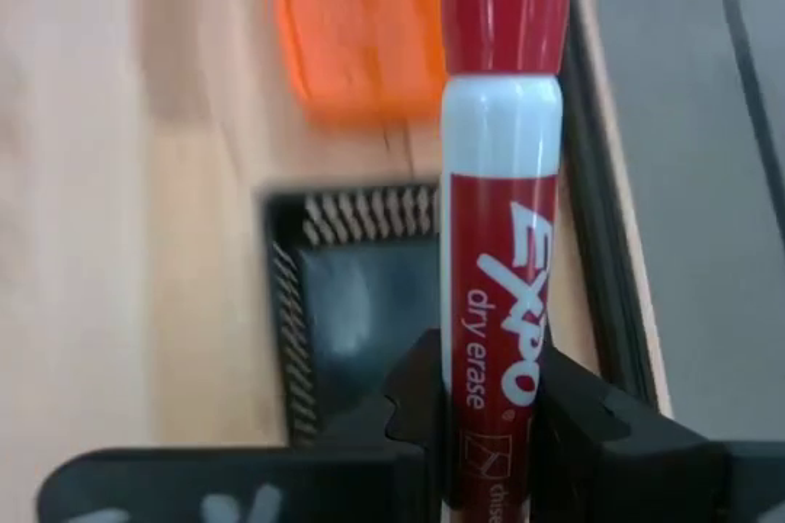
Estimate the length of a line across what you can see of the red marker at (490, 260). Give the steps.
Actual size ≈ 1.6 cm
Edge pixels: (440, 260), (551, 261)
Size in pixels = √((551 − 440)² + (261 − 260)²) = 111 px
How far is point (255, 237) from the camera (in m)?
0.228
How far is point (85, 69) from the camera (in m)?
0.217
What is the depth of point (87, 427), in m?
0.195
